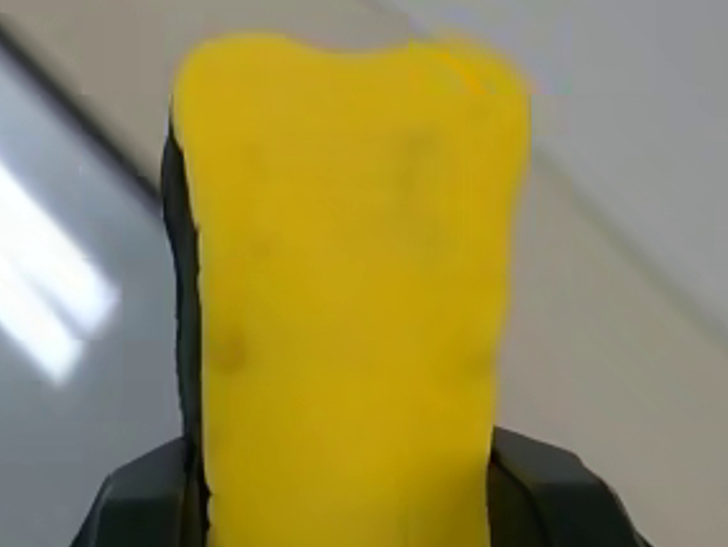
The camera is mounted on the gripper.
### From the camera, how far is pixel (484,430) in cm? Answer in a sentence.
It's 8.9 cm away.

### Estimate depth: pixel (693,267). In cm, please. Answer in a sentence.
Its depth is about 31.2 cm.

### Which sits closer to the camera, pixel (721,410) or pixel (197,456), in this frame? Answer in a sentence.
I'd say pixel (197,456).

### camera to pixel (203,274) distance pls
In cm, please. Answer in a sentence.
It's roughly 8.9 cm from the lens.

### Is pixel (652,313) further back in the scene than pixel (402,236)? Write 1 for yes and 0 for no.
1

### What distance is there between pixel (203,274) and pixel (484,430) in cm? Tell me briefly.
About 2.8 cm apart.

